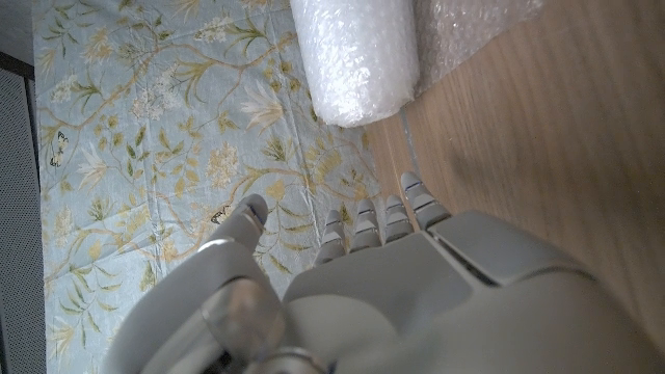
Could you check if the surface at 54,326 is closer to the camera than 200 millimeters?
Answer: No
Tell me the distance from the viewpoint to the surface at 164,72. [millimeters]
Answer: The depth of the surface at 164,72 is 564 millimeters.
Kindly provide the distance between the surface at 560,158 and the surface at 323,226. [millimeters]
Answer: The direct distance between the surface at 560,158 and the surface at 323,226 works out to 424 millimeters.
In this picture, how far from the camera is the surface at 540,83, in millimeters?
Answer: The surface at 540,83 is at a depth of 113 millimeters.
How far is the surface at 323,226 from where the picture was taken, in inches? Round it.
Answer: In camera coordinates, the surface at 323,226 has a depth of 20 inches.
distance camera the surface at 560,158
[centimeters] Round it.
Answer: In camera coordinates, the surface at 560,158 has a depth of 11 centimeters.
